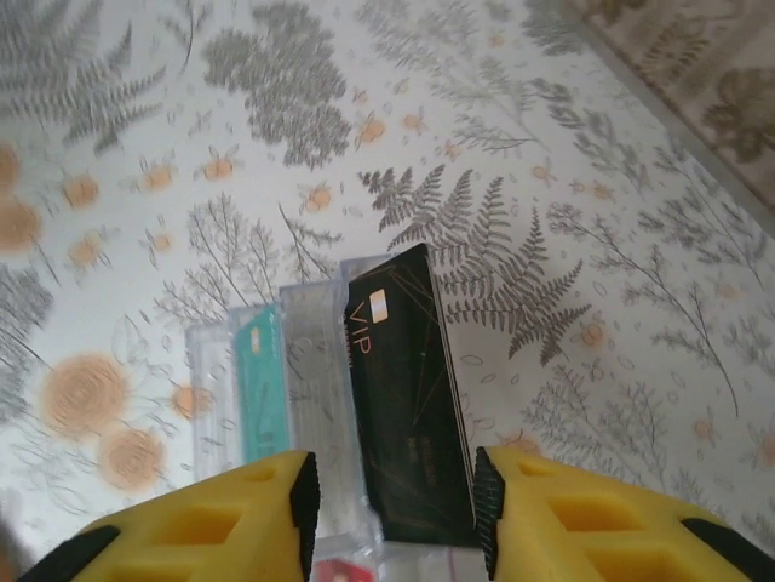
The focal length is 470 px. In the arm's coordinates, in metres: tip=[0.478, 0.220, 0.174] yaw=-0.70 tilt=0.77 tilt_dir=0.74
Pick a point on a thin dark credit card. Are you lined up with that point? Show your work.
Thin dark credit card: pixel (405, 388)
Going straight down, the gripper lands at: (367, 461)
Gap right in the image: about 0.012 m
Gap up in the image: about 0.023 m
Image right, in the arm's axes = (cos(yaw), sin(yaw)) = (cos(-0.70), sin(-0.70)) = (0.765, -0.644)
Image up, in the arm's axes = (-sin(yaw), cos(yaw)) = (0.644, 0.765)
Move = gap right * image right + gap up * image up = 0.012 * (0.765, -0.644) + 0.023 * (0.644, 0.765) = (0.024, 0.010) m
New position = tip + move = (0.478, 0.220) + (0.024, 0.010) = (0.502, 0.230) m
Distance to move = sqrt(0.024^2 + 0.010^2) = 0.026 m
Lined up (within 0.02 m)? 0.026 >= 0.02, so no
